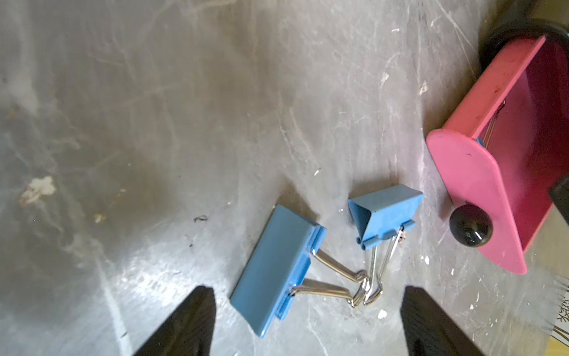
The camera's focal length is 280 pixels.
**Question:** Depth reading at the spot at pixel (218, 233) (millimetres)? A rough figure will do. Tell me briefly.
**Answer:** That's 137 millimeters.

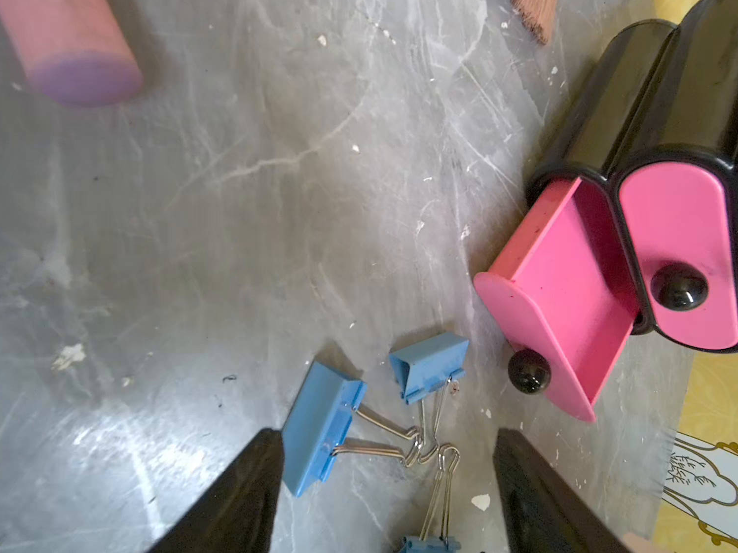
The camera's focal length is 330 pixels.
**Question:** Depth reading at the spot at pixel (604, 487) (millimetres)? A rough figure will do. Tell me briefly.
**Answer:** That's 414 millimeters.

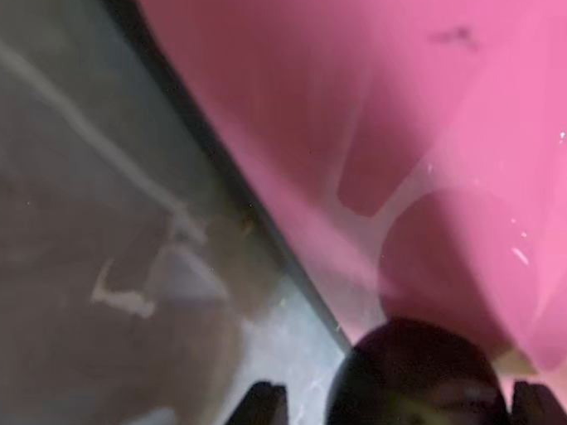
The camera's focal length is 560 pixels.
**Question:** Depth reading at the spot at pixel (47, 20) (millimetres)? A rough figure will do. Tell me briefly.
**Answer:** That's 60 millimeters.

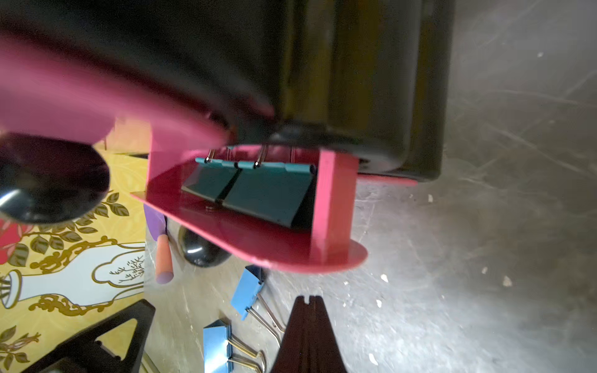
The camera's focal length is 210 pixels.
**Question:** Depth reading at the spot at pixel (108, 263) (millimetres)? A rough figure will do. Tell me briefly.
**Answer:** That's 510 millimeters.

